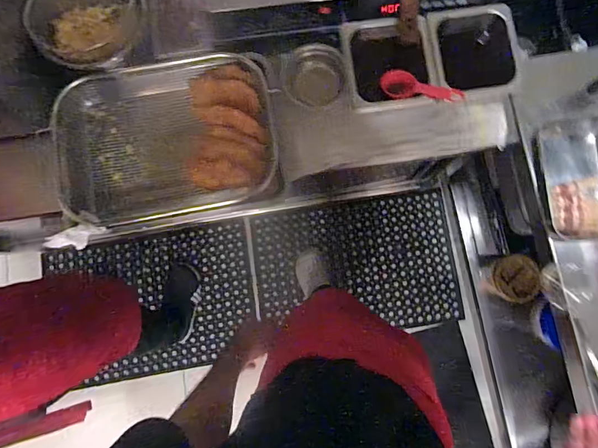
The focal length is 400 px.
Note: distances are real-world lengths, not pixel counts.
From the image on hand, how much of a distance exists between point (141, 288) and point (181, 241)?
0.464 feet

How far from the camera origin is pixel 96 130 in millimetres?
784

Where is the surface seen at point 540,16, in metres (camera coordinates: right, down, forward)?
(0.715, -0.614, 1.050)

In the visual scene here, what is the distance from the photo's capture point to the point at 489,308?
4.476 feet

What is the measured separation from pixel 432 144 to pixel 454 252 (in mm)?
892

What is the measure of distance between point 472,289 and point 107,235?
1.17m

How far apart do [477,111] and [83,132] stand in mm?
745

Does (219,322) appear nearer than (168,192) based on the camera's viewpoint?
No

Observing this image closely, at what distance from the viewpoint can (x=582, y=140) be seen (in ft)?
2.39

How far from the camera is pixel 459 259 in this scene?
1.49 m

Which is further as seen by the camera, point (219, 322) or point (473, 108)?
point (219, 322)

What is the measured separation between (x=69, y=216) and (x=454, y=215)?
1165mm

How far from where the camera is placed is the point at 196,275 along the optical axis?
3.399 ft

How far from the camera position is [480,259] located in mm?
1372

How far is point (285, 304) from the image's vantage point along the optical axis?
40.05 inches

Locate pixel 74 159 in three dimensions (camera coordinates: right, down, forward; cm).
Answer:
(-39.4, -11.9, 76.5)

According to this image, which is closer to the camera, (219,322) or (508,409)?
(219,322)

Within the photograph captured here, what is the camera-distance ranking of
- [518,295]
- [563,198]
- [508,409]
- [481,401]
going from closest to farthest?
[563,198] < [518,295] < [508,409] < [481,401]

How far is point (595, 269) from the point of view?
0.68 metres

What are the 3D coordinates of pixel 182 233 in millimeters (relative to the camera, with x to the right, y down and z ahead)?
(-283, 18, 1047)

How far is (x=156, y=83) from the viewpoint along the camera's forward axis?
2.624 feet

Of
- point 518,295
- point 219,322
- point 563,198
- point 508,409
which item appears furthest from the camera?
point 508,409

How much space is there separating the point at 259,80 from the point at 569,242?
655mm
